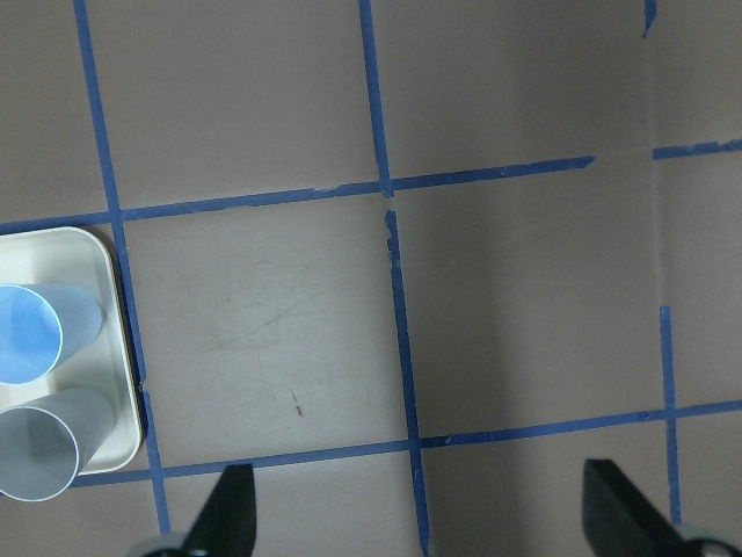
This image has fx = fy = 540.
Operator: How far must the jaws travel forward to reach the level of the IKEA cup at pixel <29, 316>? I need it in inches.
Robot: 11.6 inches.
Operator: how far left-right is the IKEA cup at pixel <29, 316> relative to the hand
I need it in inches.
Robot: Left: 12.1 inches.
